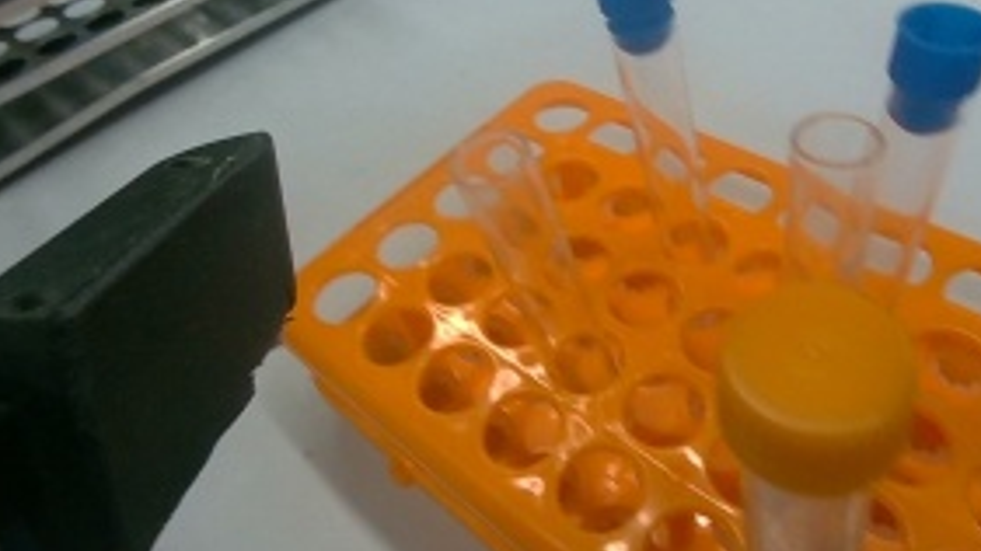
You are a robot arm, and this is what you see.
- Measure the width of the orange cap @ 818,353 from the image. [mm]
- About 19 millimetres
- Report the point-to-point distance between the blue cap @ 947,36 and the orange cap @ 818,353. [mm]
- About 72 millimetres
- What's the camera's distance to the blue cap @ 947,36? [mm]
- About 127 millimetres
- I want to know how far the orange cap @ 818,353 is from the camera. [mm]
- About 80 millimetres
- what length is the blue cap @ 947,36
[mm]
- About 22 millimetres
